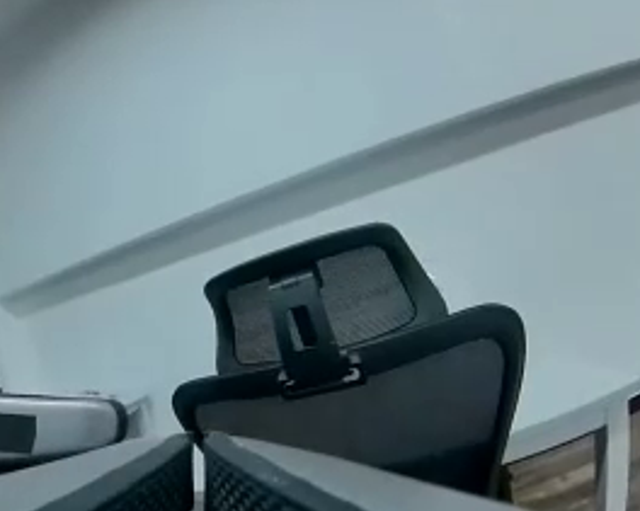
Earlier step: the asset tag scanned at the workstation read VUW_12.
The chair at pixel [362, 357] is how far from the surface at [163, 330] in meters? 1.33m
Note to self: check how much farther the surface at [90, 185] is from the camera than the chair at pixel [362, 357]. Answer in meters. 0.96m
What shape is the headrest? Roughly rectangular with rounded corners
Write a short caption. A mesh-backed office chair seen from behind against a pale wall.
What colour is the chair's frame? Black
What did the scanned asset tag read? VUW_12
